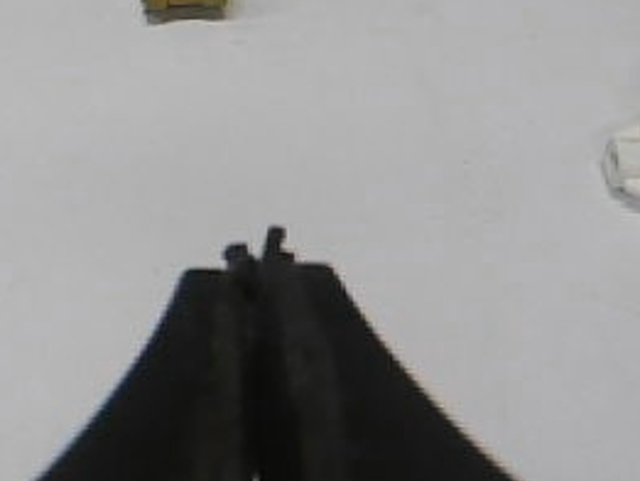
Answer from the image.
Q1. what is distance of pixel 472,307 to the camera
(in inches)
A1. Seen from the camera, pixel 472,307 lies at a depth of 16.2 inches.

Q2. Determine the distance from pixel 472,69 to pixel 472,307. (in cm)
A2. From pixel 472,69 to pixel 472,307 it is 11.2 centimetres.

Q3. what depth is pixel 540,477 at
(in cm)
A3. From the viewpoint of this photo, pixel 540,477 is 37.7 centimetres away.

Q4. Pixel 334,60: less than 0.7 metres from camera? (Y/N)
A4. Y

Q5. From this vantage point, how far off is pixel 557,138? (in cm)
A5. In camera coordinates, pixel 557,138 has a depth of 45.9 centimetres.

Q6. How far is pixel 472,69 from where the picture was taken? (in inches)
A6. From the lens, pixel 472,69 is about 18.8 inches away.

